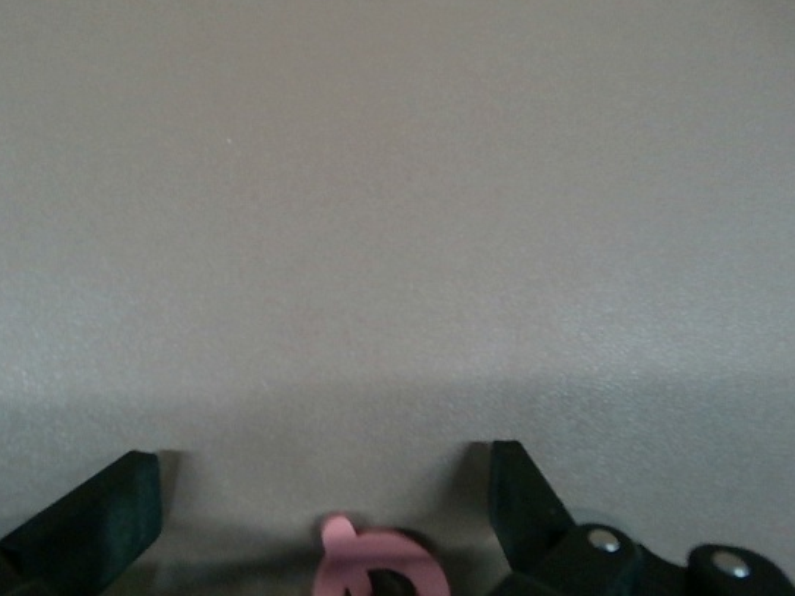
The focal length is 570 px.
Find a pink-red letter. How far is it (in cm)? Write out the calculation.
Position in the image: (379, 564)
Endpoints: (322, 554), (432, 554)
Span in pixels = 432 - 322 = 110 px
Actual span: about 2.6 cm
Distance = focal length * actual span / span in pixels = 570 * 2.6 / 110 = 13.5 cm
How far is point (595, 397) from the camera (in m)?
0.152
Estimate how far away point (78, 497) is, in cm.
11.7
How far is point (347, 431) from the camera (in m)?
0.145
